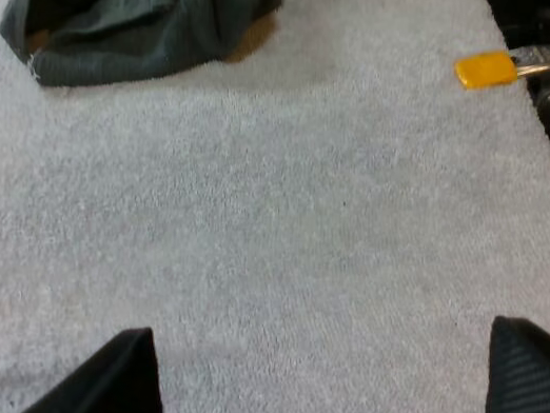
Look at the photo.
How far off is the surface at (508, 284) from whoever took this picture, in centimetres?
30.5 cm

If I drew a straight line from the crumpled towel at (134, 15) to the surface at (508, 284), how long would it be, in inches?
11.0 in

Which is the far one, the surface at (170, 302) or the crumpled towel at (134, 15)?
The crumpled towel at (134, 15)

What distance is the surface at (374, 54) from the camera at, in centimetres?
41.6 cm

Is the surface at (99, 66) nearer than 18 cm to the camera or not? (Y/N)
N

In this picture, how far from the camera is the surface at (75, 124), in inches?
16.4 in

